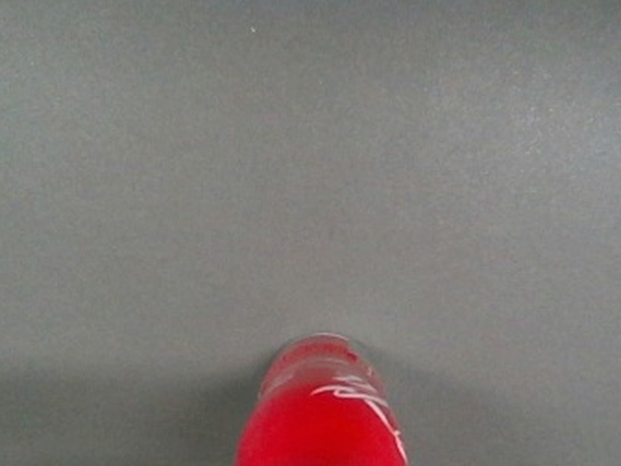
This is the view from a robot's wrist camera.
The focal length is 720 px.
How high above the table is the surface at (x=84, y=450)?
Its height is 0.0 cm.

